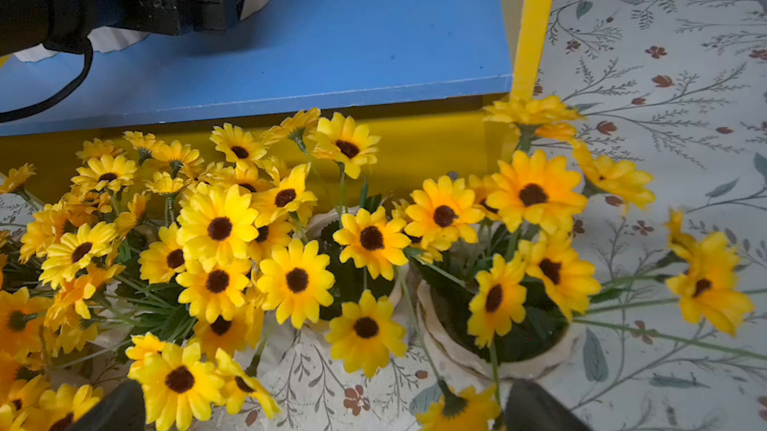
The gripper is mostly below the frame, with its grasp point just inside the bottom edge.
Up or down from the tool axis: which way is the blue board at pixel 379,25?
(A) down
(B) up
B
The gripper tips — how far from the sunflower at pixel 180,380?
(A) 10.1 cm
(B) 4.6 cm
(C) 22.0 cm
A
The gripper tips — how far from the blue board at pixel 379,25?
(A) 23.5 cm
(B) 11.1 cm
A
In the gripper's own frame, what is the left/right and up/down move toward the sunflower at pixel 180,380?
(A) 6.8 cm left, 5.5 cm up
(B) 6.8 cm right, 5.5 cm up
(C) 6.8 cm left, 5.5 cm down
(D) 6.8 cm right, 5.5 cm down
C
